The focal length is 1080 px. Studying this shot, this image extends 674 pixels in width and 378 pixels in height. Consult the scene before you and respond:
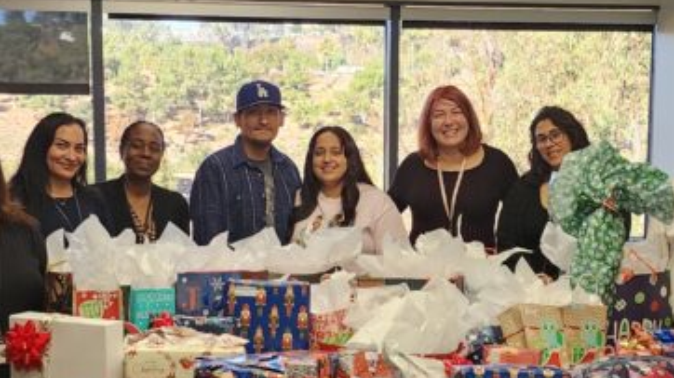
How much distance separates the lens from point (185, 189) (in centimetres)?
634

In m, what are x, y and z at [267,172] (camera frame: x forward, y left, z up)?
(4.17, 0.27, 0.06)

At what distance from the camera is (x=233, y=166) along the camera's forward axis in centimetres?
415

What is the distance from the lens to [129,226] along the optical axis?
3932 mm

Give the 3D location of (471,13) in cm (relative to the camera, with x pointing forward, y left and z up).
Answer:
(633, -78, 101)

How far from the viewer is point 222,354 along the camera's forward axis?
7.01 feet

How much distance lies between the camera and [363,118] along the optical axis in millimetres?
6400

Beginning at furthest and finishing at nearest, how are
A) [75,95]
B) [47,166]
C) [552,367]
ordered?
[75,95], [47,166], [552,367]

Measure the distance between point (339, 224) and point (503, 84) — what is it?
3.11 metres

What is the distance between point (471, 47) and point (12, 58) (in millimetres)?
2594

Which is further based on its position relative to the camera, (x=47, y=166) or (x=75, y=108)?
(x=75, y=108)

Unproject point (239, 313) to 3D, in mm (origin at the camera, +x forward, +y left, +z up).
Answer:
(2498, 226, -289)

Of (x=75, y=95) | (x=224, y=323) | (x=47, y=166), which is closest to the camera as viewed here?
(x=224, y=323)

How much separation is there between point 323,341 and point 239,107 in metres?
1.83

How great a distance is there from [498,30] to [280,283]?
167 inches

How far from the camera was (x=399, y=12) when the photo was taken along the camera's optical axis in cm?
624

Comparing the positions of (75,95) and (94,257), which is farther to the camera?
(75,95)

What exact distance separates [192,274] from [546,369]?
1.05 metres

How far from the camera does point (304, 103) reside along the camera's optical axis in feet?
20.8

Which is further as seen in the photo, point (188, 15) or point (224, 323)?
point (188, 15)

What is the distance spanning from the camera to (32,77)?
584 centimetres

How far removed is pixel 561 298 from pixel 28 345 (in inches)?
46.5

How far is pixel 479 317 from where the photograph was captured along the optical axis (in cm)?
250
